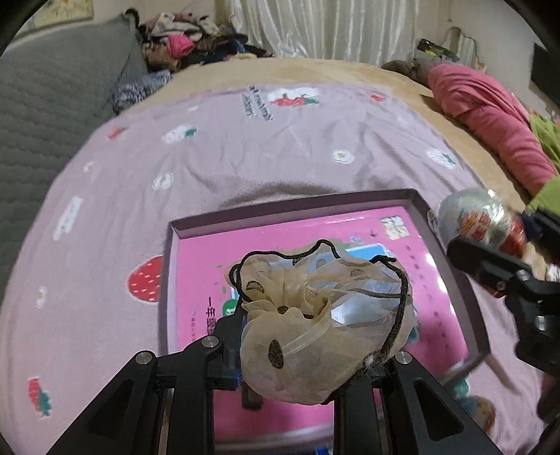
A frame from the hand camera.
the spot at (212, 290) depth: 7.9in
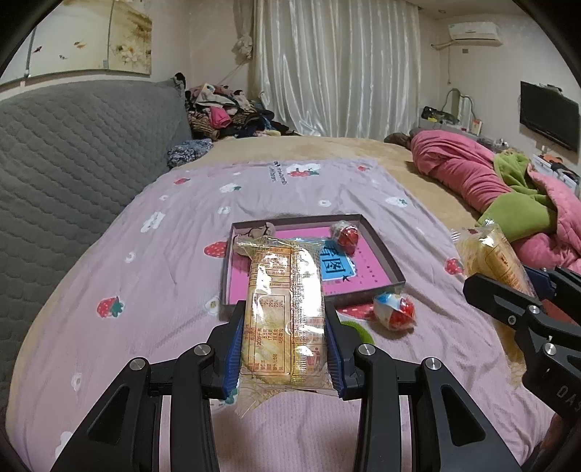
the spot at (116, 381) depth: 2.0in
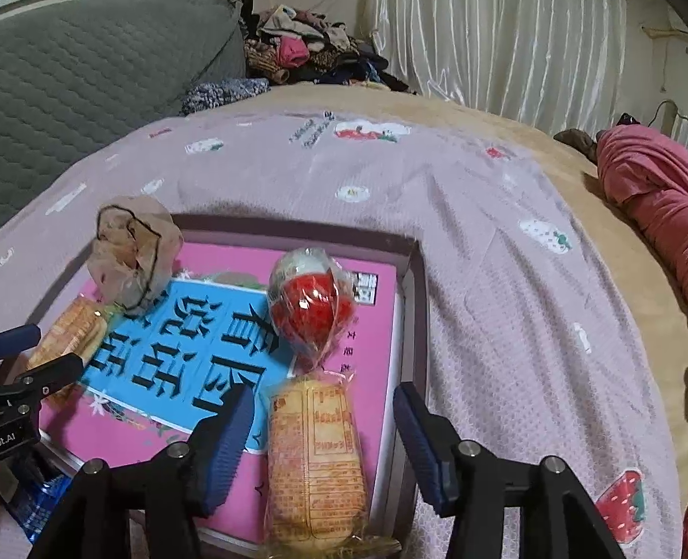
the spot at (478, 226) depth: 11.6in
